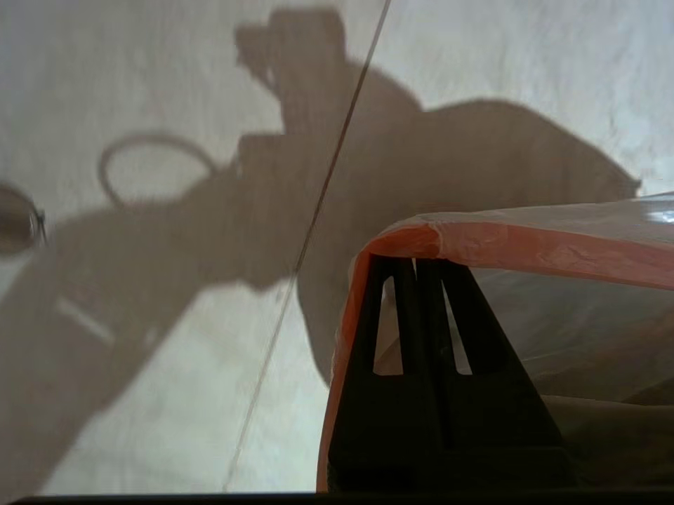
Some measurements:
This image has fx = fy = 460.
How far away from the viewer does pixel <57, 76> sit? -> 341 millimetres
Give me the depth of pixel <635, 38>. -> 317 millimetres
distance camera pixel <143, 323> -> 370 millimetres
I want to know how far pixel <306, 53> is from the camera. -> 326 millimetres
